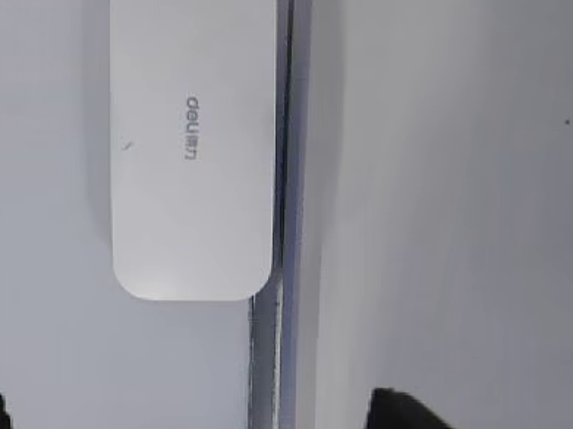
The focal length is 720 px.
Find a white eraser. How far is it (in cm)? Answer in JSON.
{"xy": [194, 25], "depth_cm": 27.7}
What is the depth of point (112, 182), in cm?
28.5
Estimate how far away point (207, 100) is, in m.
0.28
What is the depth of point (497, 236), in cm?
31.1
